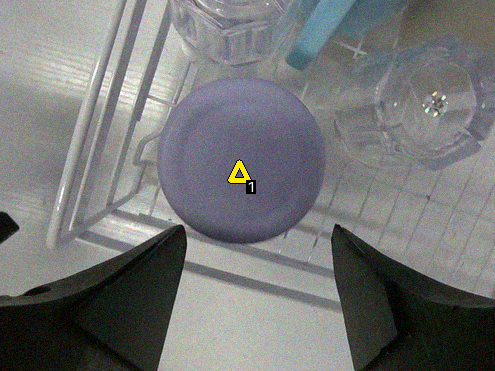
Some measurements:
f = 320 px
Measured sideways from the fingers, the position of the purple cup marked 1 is 0.2 inches left.
